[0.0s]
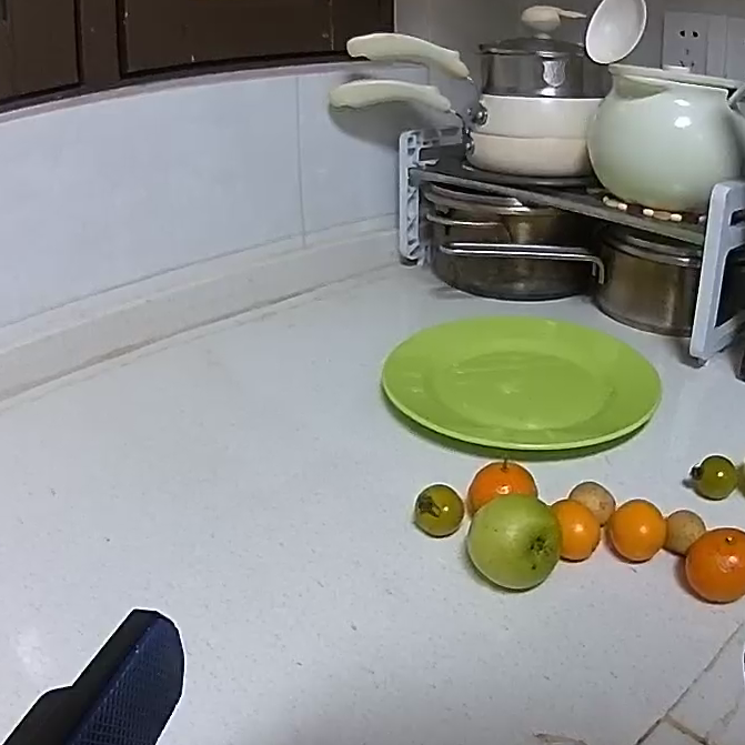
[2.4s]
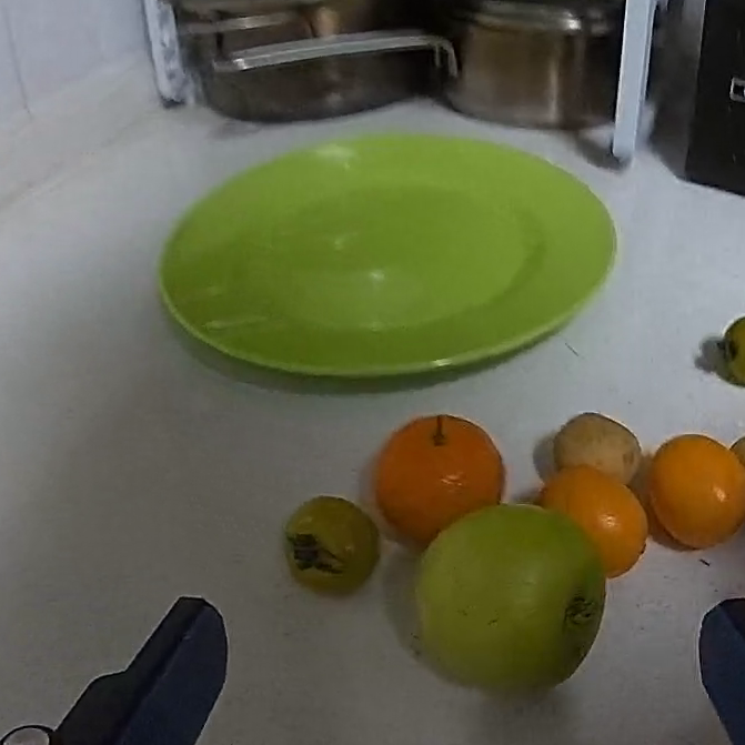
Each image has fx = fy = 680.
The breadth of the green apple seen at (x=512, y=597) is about 0.049 meters.
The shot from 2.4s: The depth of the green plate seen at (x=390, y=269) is 0.320 meters.
